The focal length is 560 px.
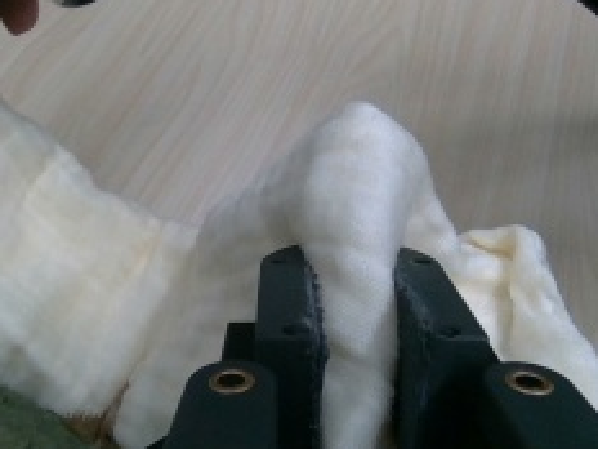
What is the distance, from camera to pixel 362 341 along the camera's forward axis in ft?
0.30

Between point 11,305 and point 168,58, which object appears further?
point 168,58

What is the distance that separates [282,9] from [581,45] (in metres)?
0.24

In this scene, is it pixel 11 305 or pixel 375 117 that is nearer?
pixel 375 117

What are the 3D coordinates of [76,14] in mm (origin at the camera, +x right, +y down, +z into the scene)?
(-189, -178, 484)

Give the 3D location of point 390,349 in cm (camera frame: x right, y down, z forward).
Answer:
(1.5, 2.1, 9.2)

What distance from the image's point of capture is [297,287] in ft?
0.30

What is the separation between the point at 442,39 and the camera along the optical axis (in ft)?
1.51

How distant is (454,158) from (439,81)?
77mm

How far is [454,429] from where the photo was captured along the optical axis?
0.08 meters

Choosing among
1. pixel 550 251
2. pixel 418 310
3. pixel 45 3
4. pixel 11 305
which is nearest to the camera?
pixel 418 310

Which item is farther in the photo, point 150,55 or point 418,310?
point 150,55

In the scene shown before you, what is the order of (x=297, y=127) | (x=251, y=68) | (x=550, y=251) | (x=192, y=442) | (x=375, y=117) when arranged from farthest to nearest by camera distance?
(x=251, y=68) → (x=297, y=127) → (x=550, y=251) → (x=375, y=117) → (x=192, y=442)

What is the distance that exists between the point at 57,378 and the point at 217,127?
277mm

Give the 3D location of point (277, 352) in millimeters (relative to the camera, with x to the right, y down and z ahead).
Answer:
(-3, 17, 76)

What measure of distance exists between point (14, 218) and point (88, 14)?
1.253ft

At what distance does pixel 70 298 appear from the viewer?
15.9 cm

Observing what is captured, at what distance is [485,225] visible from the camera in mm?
356

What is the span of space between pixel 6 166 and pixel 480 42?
1.299 feet

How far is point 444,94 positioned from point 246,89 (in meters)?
0.15

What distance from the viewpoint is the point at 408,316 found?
3.42 inches

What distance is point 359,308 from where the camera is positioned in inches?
3.73

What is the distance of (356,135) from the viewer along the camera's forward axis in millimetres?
121
